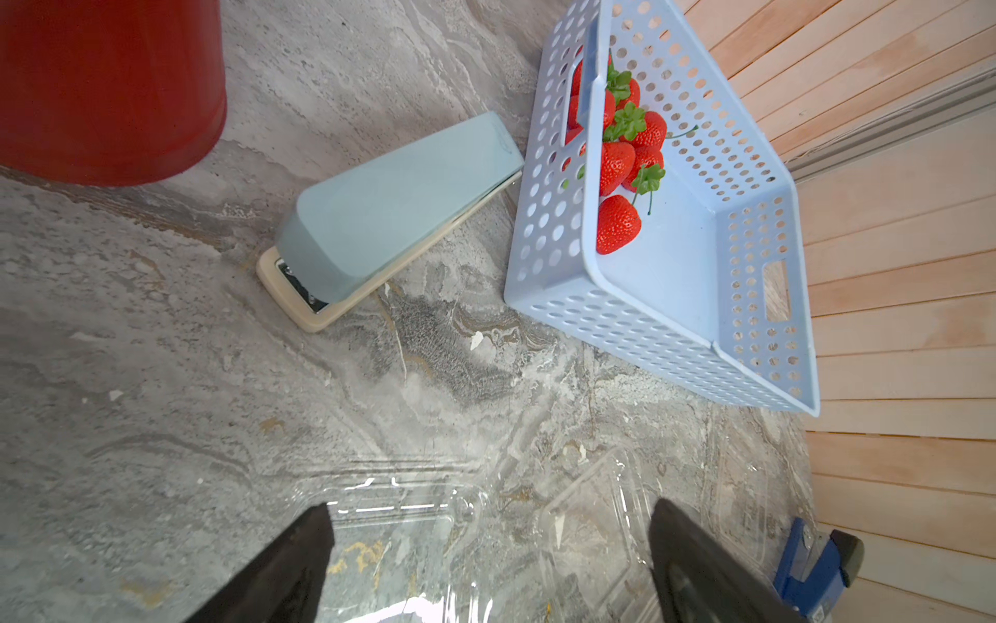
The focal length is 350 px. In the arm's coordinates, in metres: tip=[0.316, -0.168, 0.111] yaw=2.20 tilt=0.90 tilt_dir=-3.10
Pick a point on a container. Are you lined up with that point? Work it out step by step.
Container: at (693, 303)
Where the gripper would land if it went straight down: (376, 468)
Gap right in the image ≈ 0.332 m
Gap up in the image ≈ 0.130 m
Image right, in the arm's axes = (cos(yaw), sin(yaw)) = (cos(2.20), sin(2.20)) = (-0.589, 0.808)
Image up, in the arm's axes = (-sin(yaw), cos(yaw)) = (-0.808, -0.589)
Move = gap right × image right + gap up × image up = 0.332 × (-0.589, 0.808) + 0.130 × (-0.808, -0.589) = (-0.301, 0.192) m
New position = tip + move = (0.316, -0.168) + (-0.301, 0.192) = (0.015, 0.024) m
Length of the move = √((-0.301)² + 0.192²) = 0.357 m
Lined up (within 0.02 m)? 0.357 ≥ 0.02, so no
